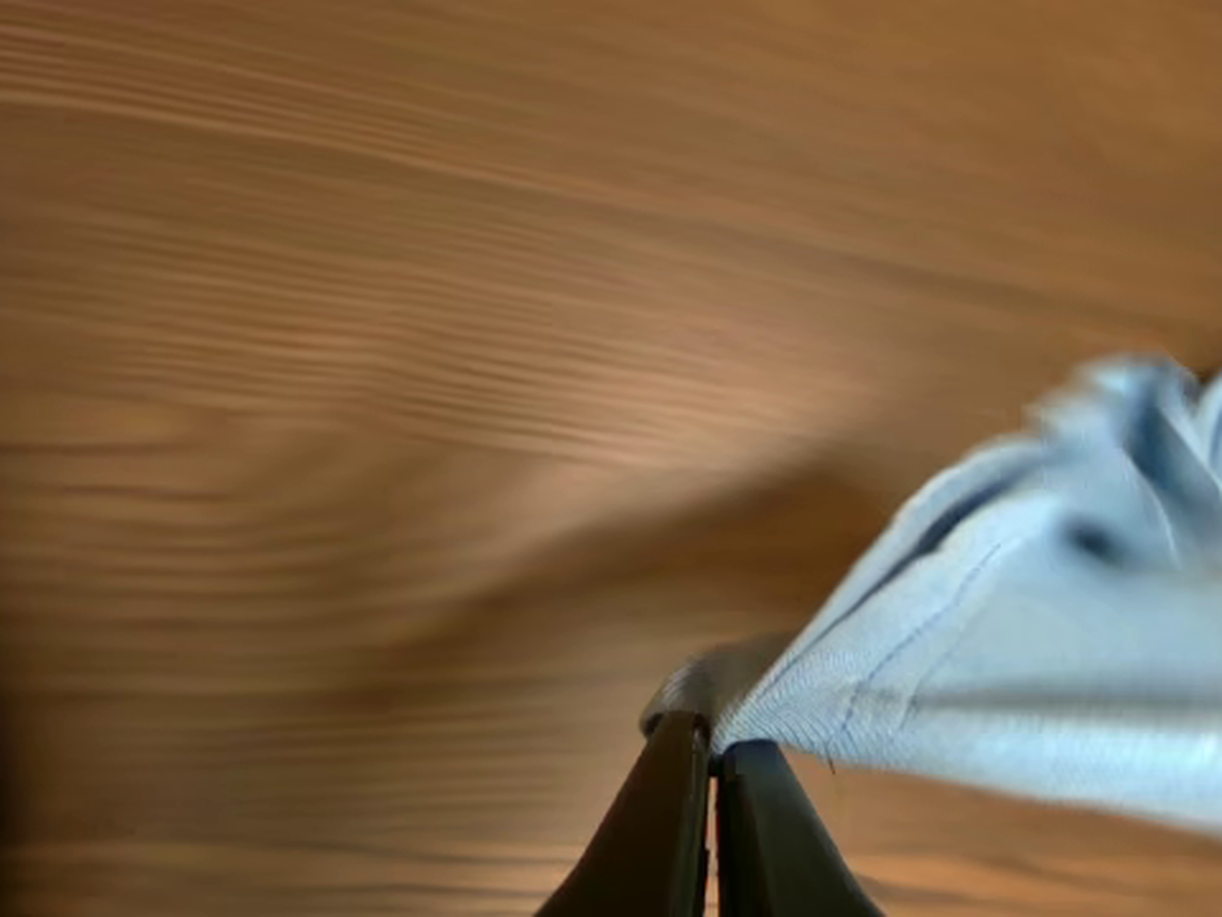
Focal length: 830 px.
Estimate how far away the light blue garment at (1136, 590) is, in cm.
32.6
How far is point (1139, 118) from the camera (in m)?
0.343
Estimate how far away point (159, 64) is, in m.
0.254
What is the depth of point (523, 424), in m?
0.269
